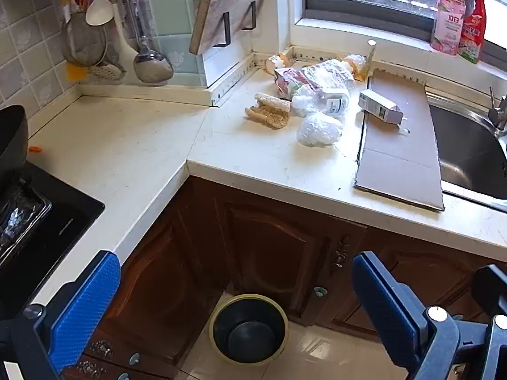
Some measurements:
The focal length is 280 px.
The width of the crumpled white plastic wad is 7.8 cm.
The camera sees the pale stone counter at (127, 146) at a depth of 56.5 cm.
The camera is separated from the small white carton by 51.6 cm.
Of the brown wooden cabinets and the flat brown cardboard sheet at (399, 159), the more remote from the camera is the brown wooden cabinets.
